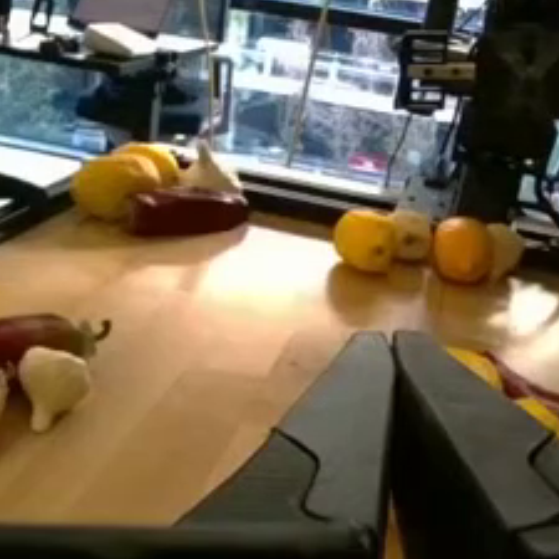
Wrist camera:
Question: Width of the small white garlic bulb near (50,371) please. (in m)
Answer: 0.030 m

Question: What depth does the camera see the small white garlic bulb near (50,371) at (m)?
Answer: 0.405 m

